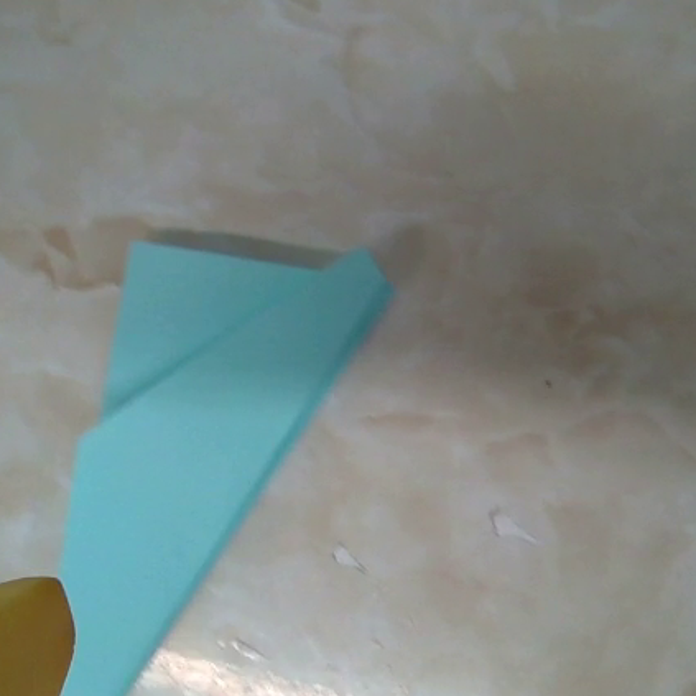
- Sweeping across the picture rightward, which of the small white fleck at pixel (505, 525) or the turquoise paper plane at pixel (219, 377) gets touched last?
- The small white fleck
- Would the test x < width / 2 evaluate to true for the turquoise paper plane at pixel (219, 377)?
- Yes
